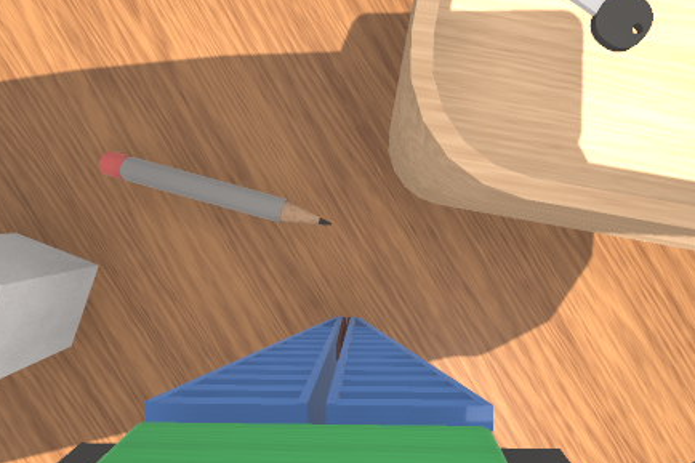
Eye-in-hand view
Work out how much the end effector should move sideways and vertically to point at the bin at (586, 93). right by 95 mm, then up by 93 mm
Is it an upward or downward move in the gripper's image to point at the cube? up
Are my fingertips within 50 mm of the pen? nope
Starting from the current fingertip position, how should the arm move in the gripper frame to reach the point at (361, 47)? right by 6 mm, then up by 113 mm, then forward by 7 mm
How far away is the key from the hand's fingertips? 157 mm
